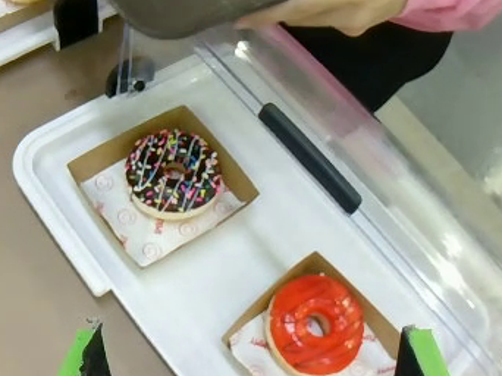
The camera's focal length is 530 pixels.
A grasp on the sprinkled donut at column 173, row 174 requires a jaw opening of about 0.089 m.
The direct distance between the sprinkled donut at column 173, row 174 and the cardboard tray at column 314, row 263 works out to 0.158 m.
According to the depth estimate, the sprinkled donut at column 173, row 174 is 0.502 m from the camera.
